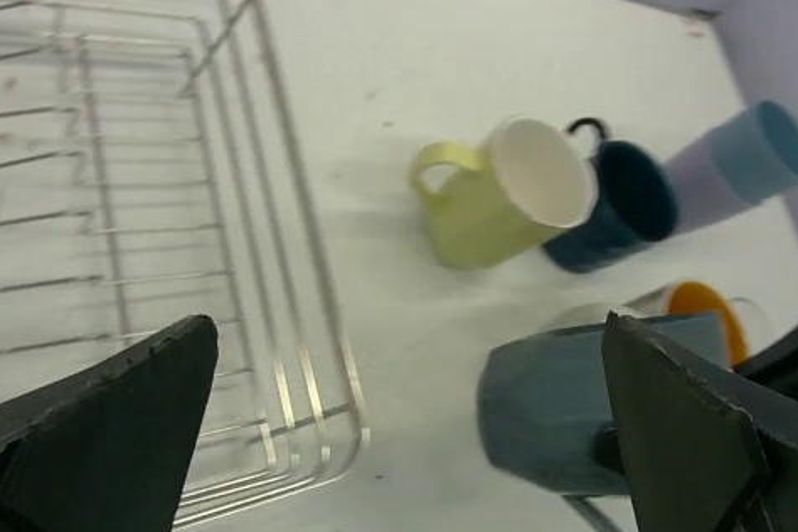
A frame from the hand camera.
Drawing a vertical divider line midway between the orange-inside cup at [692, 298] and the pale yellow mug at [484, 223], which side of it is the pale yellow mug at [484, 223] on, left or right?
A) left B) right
A
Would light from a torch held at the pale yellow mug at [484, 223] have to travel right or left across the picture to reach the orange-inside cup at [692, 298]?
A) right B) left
A
